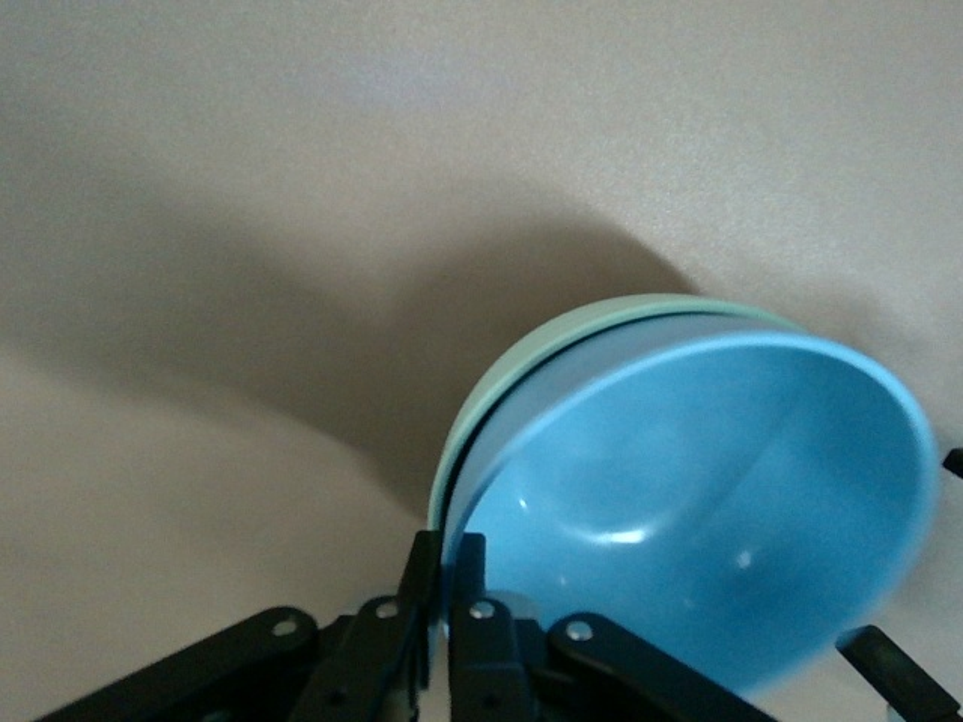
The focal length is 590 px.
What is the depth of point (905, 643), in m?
0.261
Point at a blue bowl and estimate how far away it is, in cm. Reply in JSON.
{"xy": [707, 480], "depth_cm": 19.1}
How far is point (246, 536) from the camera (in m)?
0.227
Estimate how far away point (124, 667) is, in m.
0.247
